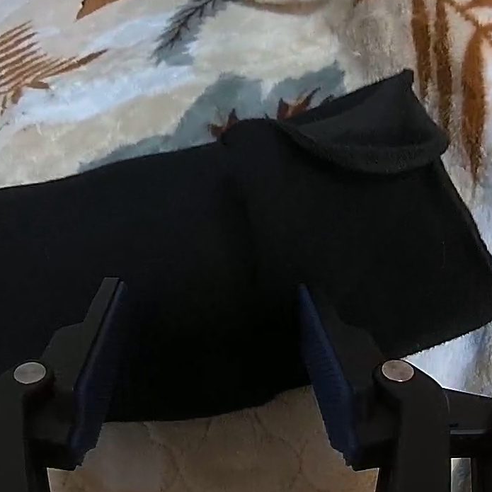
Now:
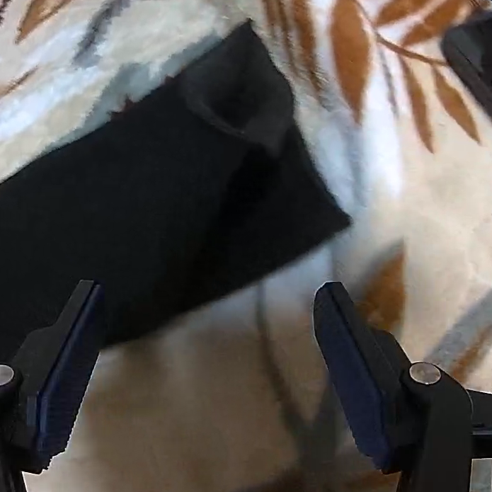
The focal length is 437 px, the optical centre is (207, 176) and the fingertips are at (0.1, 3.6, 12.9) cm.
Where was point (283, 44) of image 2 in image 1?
[435, 104]
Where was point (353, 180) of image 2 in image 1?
out of view
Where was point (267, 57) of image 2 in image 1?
[426, 116]
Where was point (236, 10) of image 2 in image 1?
[377, 51]
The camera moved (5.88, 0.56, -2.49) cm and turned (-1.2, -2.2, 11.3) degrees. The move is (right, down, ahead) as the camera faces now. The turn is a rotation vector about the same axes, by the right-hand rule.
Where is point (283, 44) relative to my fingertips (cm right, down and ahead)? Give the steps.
Match in image 1: (435, 104)
Lens distortion: too large to triangulate
Depth by eye ≈ 17.8 cm
Right of the camera ≈ 3.2 cm
Down from the camera ≈ -5.6 cm
From the fingertips = (right, down, depth) − fingertips = (3.2, -5.6, 17.8) − (0.1, 3.6, 12.9) = (3.1, -9.2, 4.9) cm
Would the fingertips close on that exact spot? no
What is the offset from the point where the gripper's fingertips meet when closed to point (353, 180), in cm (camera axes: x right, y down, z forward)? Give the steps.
Match in image 1: out of view, so can't triangulate
Depth by eye ≈ 13.5 cm
Right of the camera ≈ 4.7 cm
Down from the camera ≈ 0.1 cm
From the fingertips = (right, down, depth) − fingertips = (4.7, 0.1, 13.5) − (0.1, 3.6, 12.9) = (4.6, -3.5, 0.6) cm
Would the fingertips close on that exact spot? no
